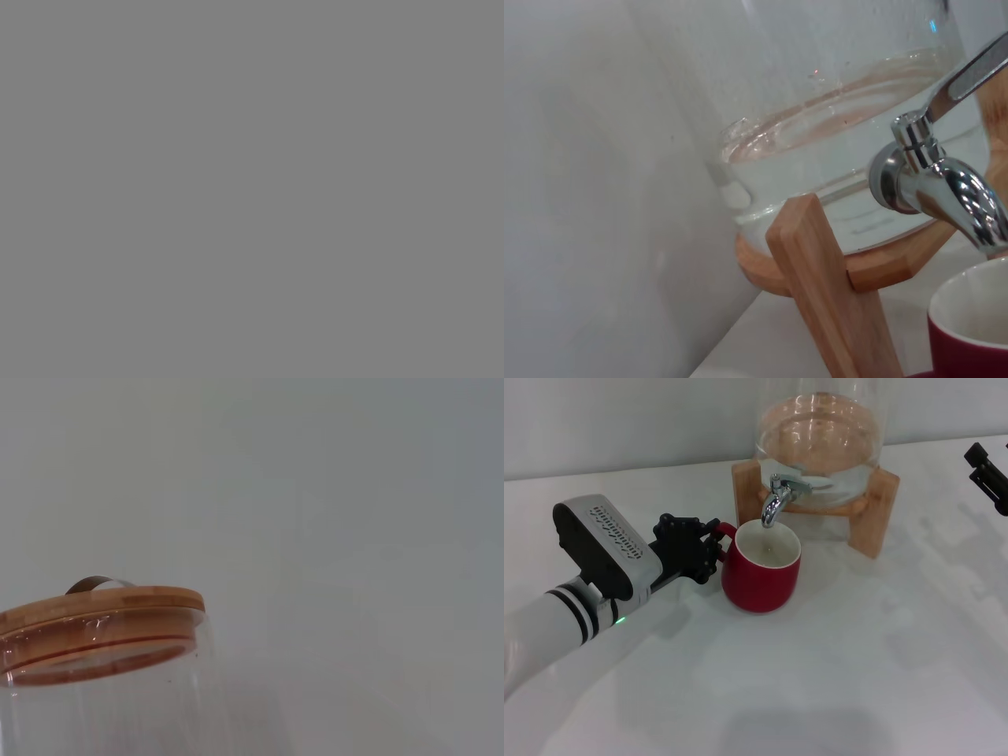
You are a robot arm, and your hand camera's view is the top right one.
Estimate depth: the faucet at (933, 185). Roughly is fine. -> 7 inches.
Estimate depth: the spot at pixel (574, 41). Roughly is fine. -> 13 inches.
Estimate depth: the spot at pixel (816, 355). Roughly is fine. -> 13 inches.
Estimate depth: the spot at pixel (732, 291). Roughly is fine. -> 17 inches.
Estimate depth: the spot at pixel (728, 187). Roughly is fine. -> 10 inches.
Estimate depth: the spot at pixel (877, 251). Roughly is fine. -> 9 inches.
